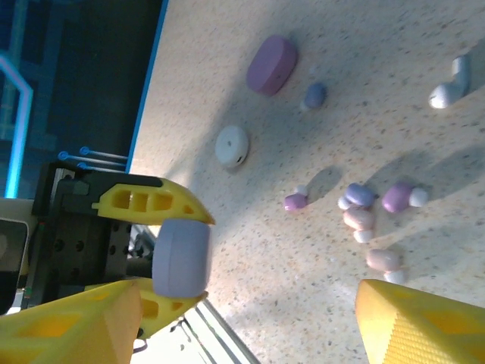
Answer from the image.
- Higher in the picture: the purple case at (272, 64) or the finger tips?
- The purple case at (272, 64) is higher in the picture.
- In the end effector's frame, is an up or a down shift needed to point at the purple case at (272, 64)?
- To aim directly at the purple case at (272, 64), the end effector must shift, in its own frame, up.
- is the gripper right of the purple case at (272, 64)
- Nope.
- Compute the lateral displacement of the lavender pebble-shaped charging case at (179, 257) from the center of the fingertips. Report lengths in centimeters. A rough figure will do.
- Measured left/right from the fingertips, the lavender pebble-shaped charging case at (179, 257) sits 3 centimeters left.
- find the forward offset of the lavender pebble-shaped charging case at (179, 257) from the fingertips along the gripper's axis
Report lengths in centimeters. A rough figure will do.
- Projected onto the approach axis, the distance from the fingertips to the lavender pebble-shaped charging case at (179, 257) comes to 5 centimeters.
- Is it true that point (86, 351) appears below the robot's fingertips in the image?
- Yep.
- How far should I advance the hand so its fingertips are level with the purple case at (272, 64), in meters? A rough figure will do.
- Moving straight along its axis, the tool tip reaches the level of the purple case at (272, 64) after 0.24 meters.
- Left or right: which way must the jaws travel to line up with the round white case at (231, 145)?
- The round white case at (231, 145) is positioned to the gripper's left.
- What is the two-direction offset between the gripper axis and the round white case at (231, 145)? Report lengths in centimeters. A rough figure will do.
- To line the gripper up with the round white case at (231, 145) in its own frame, it should move 2 centimeters left and 4 centimeters down.
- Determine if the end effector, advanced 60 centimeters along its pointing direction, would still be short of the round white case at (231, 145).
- Nope.
